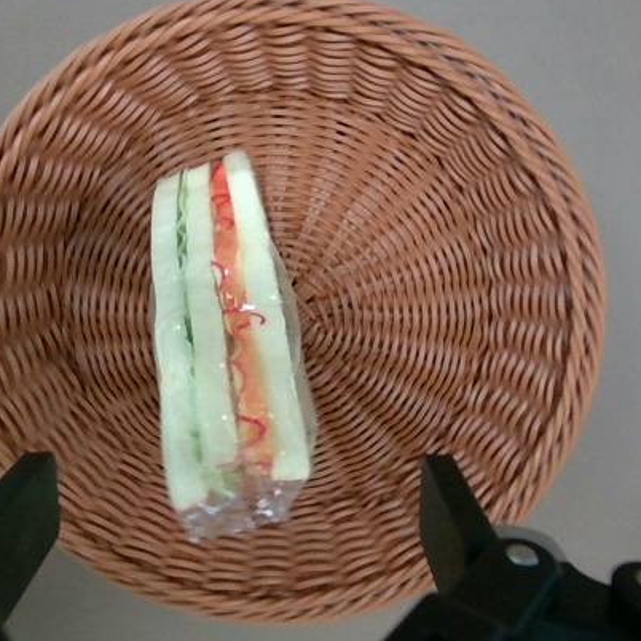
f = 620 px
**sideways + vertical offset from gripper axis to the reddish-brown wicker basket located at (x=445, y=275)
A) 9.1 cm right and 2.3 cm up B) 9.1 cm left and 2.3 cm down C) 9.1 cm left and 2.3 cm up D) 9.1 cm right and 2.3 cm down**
A

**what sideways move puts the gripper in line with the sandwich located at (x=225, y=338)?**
1.1 cm left

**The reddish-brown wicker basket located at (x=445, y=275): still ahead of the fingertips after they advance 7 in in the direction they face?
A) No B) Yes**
A

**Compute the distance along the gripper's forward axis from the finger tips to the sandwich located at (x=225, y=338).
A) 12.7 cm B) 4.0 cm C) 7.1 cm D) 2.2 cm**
C

